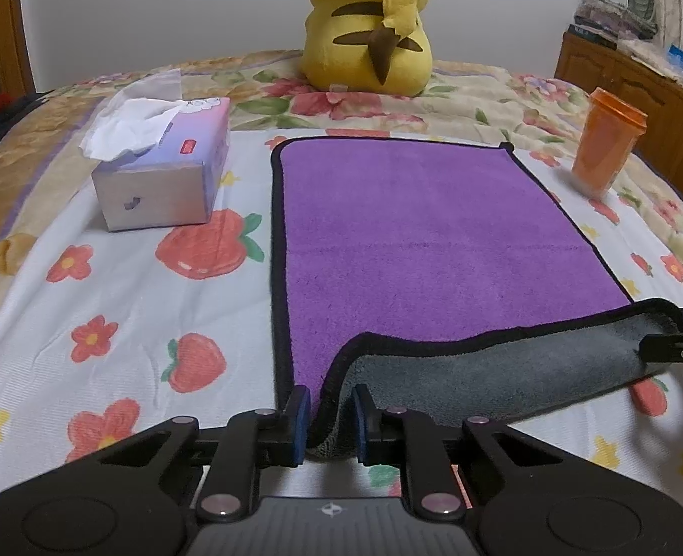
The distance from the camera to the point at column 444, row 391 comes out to 16.5 centimeters.
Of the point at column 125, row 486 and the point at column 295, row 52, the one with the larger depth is the point at column 295, row 52.
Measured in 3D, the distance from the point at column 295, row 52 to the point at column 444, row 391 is 82.6 centimeters.
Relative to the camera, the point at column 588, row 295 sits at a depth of 25.1 centimeters.
